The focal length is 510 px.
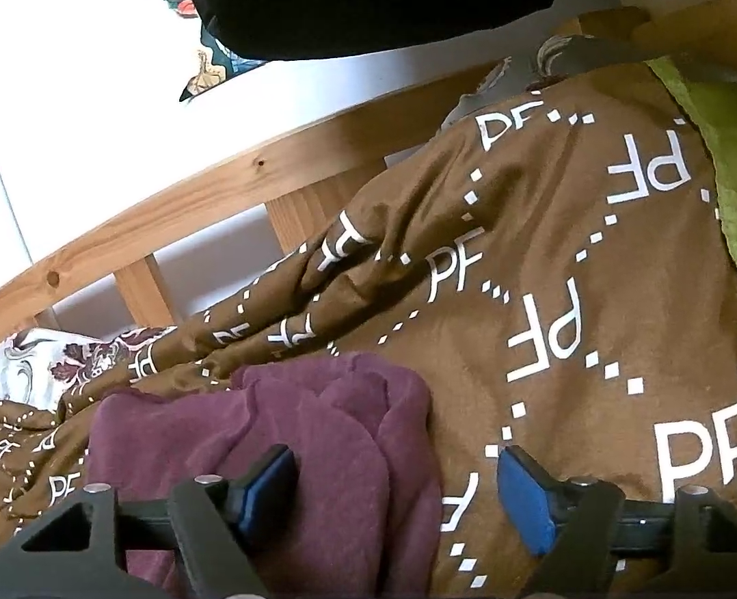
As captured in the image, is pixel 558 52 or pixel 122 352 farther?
pixel 122 352

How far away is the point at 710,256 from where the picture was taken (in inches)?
5.22

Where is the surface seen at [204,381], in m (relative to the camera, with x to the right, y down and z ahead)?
(-0.100, 0.048, 0.298)

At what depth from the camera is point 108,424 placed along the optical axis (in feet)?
0.701

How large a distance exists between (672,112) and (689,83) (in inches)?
1.26

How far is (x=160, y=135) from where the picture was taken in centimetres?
52.5

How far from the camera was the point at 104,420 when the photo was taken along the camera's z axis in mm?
218

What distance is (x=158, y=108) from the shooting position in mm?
516

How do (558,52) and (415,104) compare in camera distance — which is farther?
(415,104)

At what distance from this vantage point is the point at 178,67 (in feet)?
1.644

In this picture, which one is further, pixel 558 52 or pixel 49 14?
pixel 49 14

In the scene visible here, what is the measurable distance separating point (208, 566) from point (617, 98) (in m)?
0.206

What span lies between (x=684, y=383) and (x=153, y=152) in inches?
22.24

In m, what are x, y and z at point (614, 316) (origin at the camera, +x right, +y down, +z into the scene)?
(0.073, 0.004, 0.139)

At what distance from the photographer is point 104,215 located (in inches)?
21.91

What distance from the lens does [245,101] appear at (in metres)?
0.508

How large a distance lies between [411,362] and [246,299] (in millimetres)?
112

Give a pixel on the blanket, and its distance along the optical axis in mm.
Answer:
[596,290], 152 mm
